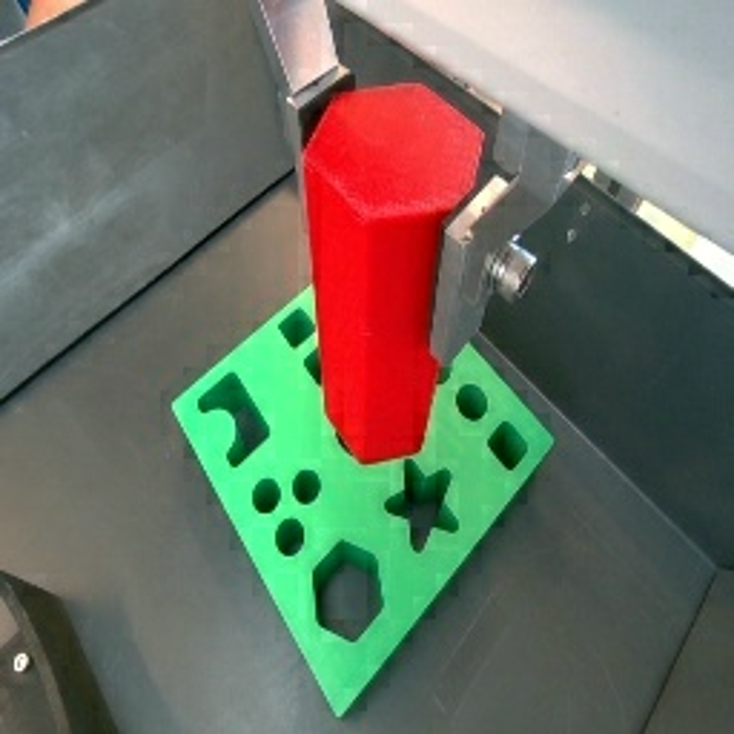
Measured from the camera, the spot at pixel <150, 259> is 510 mm away.
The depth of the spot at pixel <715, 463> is 333 mm.
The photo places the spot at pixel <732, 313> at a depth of 281 mm.
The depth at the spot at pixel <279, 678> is 337 mm.
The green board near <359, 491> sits 345 mm from the camera.
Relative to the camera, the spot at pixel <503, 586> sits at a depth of 364 mm.
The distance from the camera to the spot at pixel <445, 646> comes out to 346 mm.
